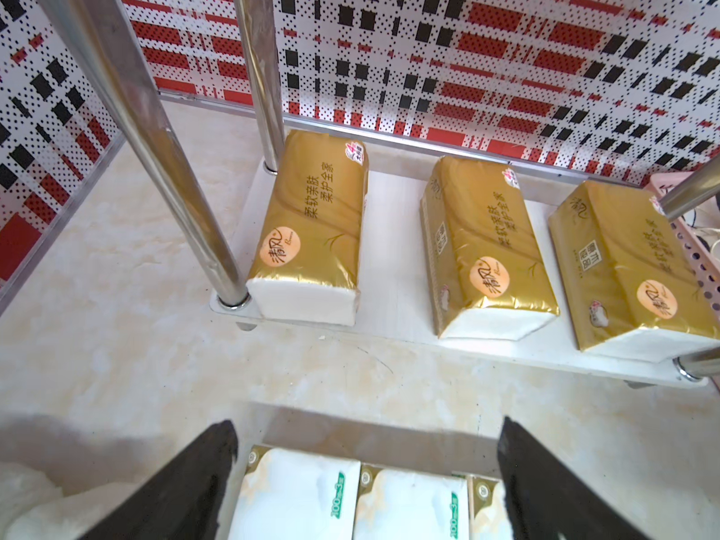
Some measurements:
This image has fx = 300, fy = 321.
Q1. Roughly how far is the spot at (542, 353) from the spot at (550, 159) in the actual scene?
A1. 42.6 cm

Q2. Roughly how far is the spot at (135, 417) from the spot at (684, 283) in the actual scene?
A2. 50.4 cm

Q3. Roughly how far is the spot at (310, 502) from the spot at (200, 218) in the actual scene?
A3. 20.4 cm

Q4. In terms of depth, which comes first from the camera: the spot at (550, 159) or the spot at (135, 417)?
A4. The spot at (135, 417)

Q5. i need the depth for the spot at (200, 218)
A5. 18.0 cm

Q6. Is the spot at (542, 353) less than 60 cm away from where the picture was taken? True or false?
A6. True

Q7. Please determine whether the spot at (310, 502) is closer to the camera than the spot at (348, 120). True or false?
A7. True

